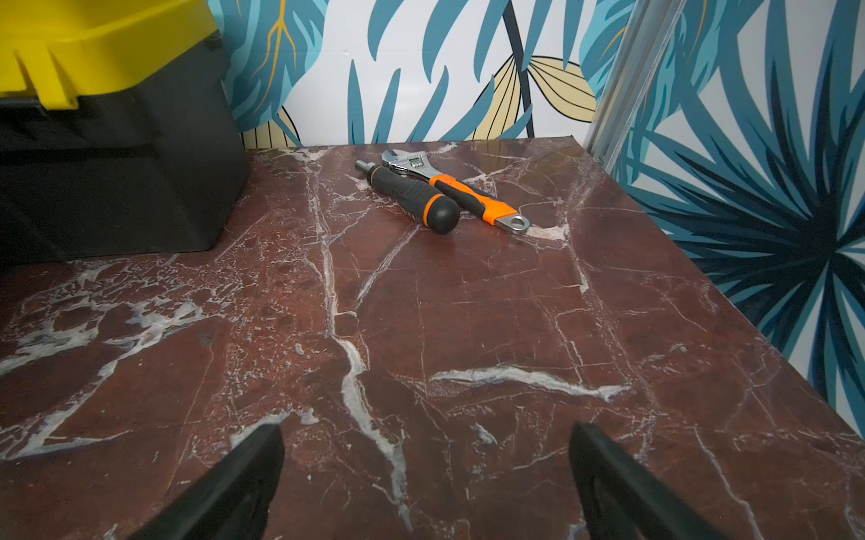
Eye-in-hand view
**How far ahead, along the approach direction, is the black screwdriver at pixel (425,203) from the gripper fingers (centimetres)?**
roughly 21.5 centimetres

